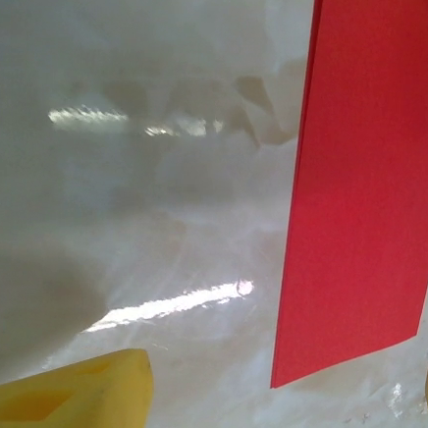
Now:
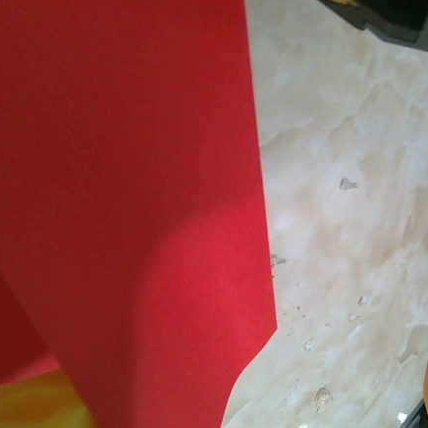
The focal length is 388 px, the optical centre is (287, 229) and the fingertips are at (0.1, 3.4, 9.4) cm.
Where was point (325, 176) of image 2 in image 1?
out of view
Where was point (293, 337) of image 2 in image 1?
[423, 341]
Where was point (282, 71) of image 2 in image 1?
out of view
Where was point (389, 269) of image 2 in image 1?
out of view
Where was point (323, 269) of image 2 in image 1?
out of view
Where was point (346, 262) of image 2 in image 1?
out of view
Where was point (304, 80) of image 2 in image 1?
out of view
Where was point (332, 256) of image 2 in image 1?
out of view
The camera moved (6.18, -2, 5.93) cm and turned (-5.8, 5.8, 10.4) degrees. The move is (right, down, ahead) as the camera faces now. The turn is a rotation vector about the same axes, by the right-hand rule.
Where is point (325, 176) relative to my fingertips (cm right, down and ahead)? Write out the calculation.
In image 1: out of view, so can't triangulate
Estimated depth ≈ 16.7 cm
Right of the camera = (x − centre x) × depth ÷ focal length = (325 − 287) × 16.7 ÷ 388 = 1.6 cm
Down from the camera = (y − centre y) × depth ÷ focal length = (176 − 229) × 16.7 ÷ 388 = -2.3 cm
Offset = (right, down, depth) − fingertips = (1.6, -2.3, 16.7) − (0.1, 3.4, 9.4) = (1.5, -5.7, 7.3) cm
Between the fingers? no
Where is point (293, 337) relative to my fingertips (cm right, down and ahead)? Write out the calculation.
In image 1: (423, 341)
Lens distortion: small
With the camera's turn undone = (423, 341) rotated by (5.8, -5.8, -10.4) degrees = (392, 276)
Parallax in x = 392 − 293 = 99 px
Pixels from centre = 392 − 287 = 105 px
Depth = (focal length × move right − pixels from centre × move ahead) ÷ parallax = (388 × 6.18 − 105 × 5.93) ÷ 99 = (2397.84 − 622.65) ÷ 99 = 1775.19 ÷ 99 = 17.9 cm
Right of the camera = (x − centre x) × depth ÷ focal length = (293 − 287) × 17.9 ÷ 388 = 0.3 cm
Down from the camera = (y − centre y) × depth ÷ focal length = (337 − 229) × 17.9 ÷ 388 = 5.0 cm
Offset = (right, down, depth) − fingertips = (0.3, 5.0, 17.9) − (0.1, 3.4, 9.4) = (0.2, 1.6, 8.5) cm
Between the fingers? no
